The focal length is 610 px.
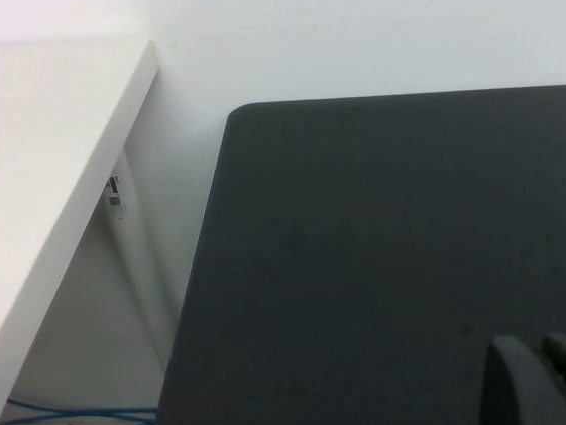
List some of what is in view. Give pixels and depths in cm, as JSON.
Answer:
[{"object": "white shelf", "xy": [43, 178], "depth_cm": 46.5}]

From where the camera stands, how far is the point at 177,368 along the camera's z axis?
15.63 inches

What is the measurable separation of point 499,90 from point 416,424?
0.42m

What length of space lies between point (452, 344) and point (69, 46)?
0.49 metres

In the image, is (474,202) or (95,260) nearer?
(474,202)

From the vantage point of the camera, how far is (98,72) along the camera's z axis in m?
0.60

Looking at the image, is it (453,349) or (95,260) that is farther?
(95,260)

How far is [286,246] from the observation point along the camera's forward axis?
1.578 ft

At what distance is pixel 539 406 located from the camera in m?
0.09

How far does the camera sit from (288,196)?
0.53m

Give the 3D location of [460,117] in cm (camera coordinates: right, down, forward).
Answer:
(17.8, -9.5, 61.6)

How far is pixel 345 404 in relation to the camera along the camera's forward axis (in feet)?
1.20

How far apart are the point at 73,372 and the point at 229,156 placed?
493 mm

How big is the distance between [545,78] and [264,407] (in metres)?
0.48

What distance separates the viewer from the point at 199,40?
0.63 metres

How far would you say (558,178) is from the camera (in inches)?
20.71

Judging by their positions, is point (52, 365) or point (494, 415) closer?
point (494, 415)

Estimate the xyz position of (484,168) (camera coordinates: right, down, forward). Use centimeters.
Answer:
(18.0, -4.0, 54.5)
